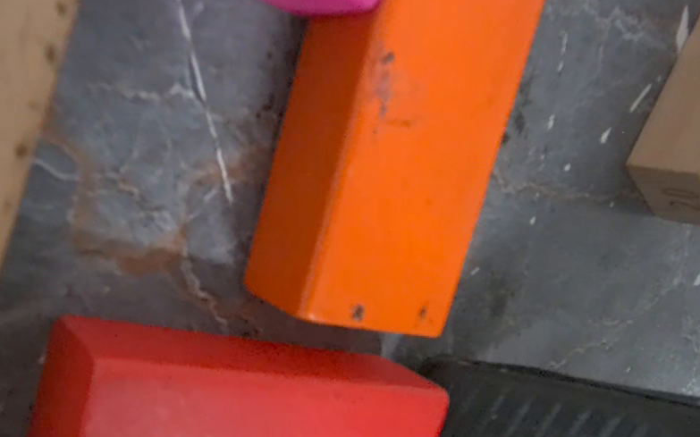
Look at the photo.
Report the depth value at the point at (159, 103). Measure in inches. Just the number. 2.8
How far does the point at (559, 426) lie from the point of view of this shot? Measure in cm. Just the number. 10.0
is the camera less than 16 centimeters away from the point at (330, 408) Yes.
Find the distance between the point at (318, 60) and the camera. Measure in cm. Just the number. 7.9
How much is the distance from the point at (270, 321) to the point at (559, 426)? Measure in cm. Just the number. 4.7
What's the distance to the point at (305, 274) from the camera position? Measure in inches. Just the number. 2.9
